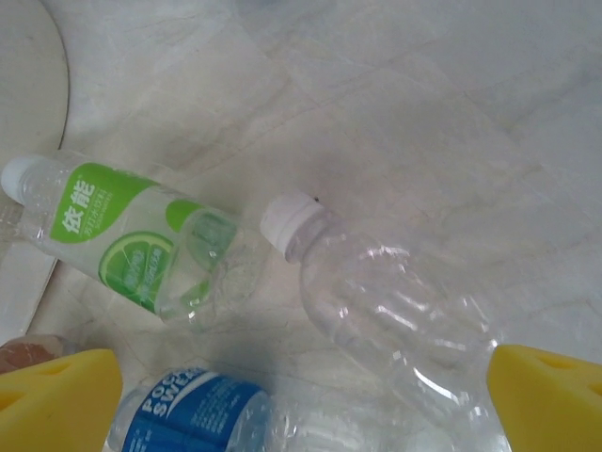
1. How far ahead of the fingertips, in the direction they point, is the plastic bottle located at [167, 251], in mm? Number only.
75
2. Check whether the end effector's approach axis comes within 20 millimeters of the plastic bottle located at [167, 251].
no
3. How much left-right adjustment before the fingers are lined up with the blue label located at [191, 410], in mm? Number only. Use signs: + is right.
-48
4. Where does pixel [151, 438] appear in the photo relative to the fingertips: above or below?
below
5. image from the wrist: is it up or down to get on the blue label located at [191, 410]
down
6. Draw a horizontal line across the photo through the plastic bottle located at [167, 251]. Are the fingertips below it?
yes
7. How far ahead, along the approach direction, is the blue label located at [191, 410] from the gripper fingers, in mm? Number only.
41
